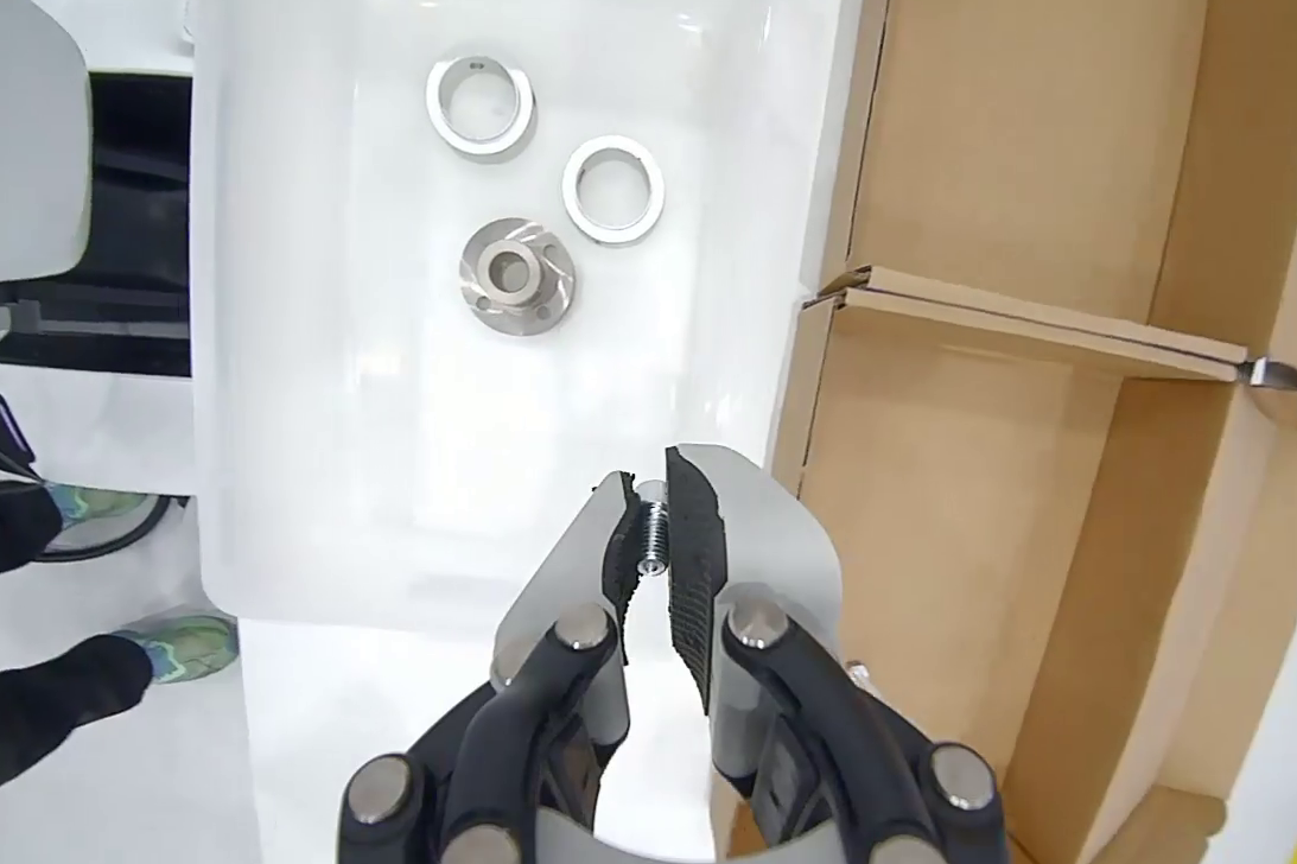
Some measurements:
### how wide would u say the hub @ (521, 274) is
I need it in mm. Answer in a sentence.
Measured across, the hub @ (521, 274) comes to 58 millimetres.

### Estimate the distance from the camera to the hub @ (521, 274). I need it in mm. Answer in a sentence.
The distance from the camera to the hub @ (521, 274) is 278 millimetres.

